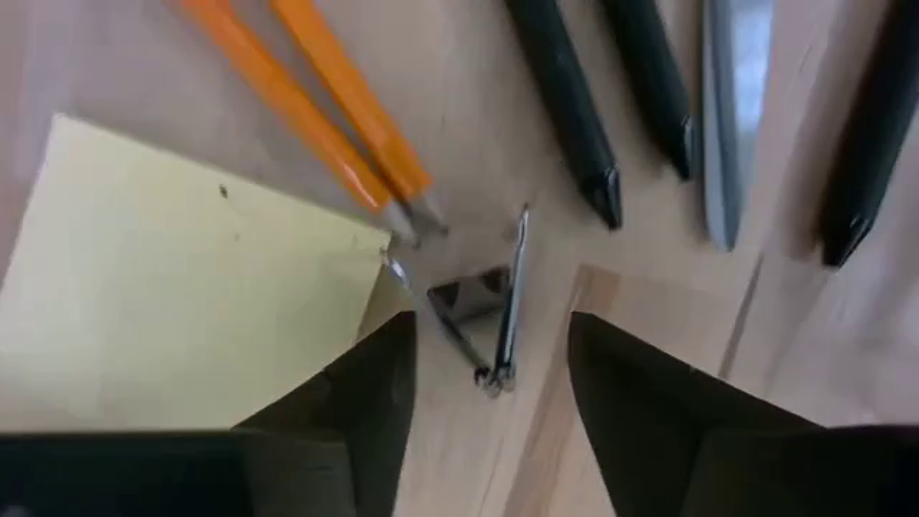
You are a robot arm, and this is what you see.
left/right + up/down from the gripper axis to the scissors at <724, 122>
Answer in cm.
Move the gripper 5.1 cm right and 4.7 cm up.
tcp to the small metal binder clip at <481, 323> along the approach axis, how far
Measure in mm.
5 mm along the approach axis.
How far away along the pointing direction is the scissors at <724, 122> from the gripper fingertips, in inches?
0.6 in more.
